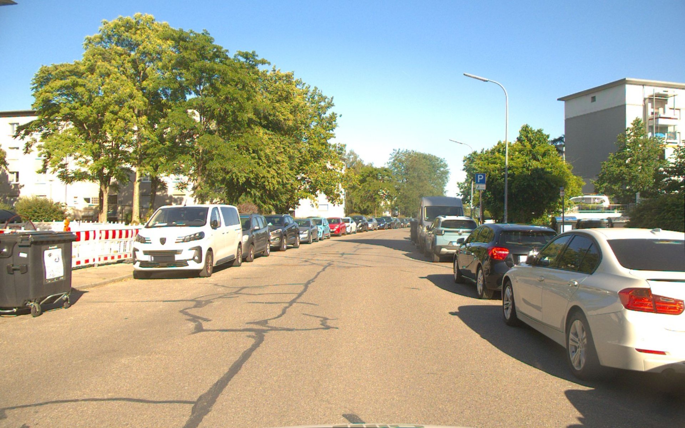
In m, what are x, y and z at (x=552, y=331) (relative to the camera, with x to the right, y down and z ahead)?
(2.41, 1.36, 6.76)

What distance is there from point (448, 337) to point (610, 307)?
8.52 feet

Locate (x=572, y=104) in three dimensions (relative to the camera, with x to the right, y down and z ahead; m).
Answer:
(28.83, -12.97, 74.08)

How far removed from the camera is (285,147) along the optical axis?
5838cm

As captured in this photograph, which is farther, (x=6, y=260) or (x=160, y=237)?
(x=160, y=237)

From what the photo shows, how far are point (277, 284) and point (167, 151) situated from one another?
93.1ft

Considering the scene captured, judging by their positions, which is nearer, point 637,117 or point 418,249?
point 418,249

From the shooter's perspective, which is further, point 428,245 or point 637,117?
point 637,117

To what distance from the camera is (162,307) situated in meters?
9.93

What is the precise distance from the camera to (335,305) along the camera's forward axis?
32.3ft

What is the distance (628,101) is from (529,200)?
39644 mm

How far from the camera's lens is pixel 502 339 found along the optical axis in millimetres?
7360

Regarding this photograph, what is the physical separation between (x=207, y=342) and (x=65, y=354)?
1.53m

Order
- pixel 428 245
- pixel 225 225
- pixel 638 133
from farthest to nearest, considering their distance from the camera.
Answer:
pixel 638 133 → pixel 428 245 → pixel 225 225

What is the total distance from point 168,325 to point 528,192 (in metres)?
29.1

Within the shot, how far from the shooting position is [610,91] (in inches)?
2663

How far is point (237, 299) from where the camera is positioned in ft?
35.3

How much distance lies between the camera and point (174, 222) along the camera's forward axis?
15270 millimetres

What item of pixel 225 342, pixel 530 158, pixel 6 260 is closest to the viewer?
pixel 225 342

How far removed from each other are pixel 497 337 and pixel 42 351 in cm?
553

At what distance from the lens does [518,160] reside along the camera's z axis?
32529 millimetres

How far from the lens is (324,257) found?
21.0 meters

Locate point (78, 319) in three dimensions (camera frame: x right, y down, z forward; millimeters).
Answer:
(-4124, 1591, 8819)
